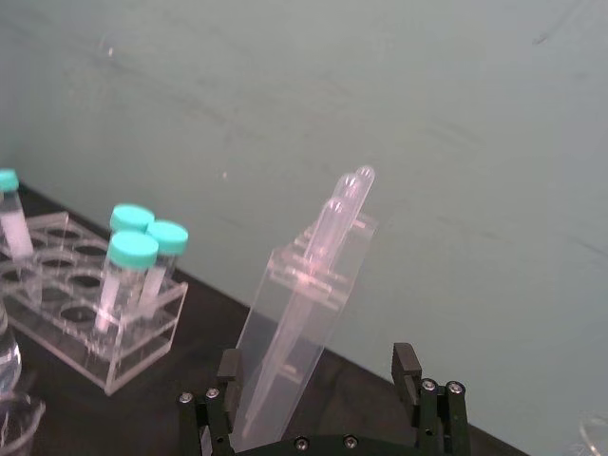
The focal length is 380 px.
distance camera point (374, 90)
62.3 cm.
If you measured straight from point (374, 90) to point (541, 267) with a ruler, what would you get?
40.0 cm.
For this image, determine the depth of point (564, 207).
58.0 cm.
